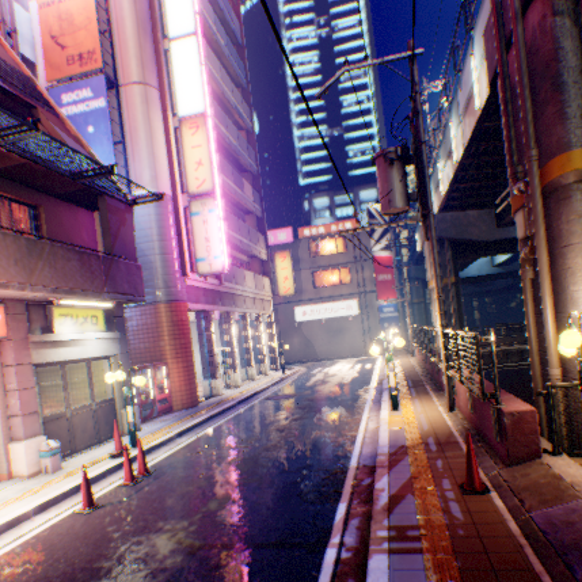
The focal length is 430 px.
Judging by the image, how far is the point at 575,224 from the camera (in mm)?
7489

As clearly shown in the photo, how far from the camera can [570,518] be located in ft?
15.1

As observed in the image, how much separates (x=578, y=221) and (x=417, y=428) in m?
5.49

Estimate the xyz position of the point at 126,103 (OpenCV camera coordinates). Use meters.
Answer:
(-6.72, -7.53, 18.98)

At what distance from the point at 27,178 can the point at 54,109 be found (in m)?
4.77

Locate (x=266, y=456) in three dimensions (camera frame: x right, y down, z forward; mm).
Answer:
(-573, 3965, 9929)

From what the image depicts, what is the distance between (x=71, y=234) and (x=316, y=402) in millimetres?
10392

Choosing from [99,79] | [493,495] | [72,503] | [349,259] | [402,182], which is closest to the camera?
[493,495]

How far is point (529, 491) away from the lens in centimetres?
555

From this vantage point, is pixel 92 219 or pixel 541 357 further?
pixel 92 219

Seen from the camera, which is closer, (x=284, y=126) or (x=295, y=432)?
(x=295, y=432)

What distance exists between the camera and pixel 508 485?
19.6 ft

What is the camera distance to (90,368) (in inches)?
498

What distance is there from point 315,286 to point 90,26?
93.1ft

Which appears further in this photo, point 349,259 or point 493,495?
point 349,259

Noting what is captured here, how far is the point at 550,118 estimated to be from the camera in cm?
782

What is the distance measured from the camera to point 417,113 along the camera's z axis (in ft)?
40.0

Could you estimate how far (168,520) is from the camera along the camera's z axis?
6799mm

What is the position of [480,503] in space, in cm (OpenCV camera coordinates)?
(260, 293, 559)

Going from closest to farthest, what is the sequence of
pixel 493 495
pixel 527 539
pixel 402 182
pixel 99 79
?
1. pixel 527 539
2. pixel 493 495
3. pixel 402 182
4. pixel 99 79

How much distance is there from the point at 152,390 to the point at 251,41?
244 ft

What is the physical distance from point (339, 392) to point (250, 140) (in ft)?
73.3

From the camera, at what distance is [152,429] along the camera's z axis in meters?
14.1
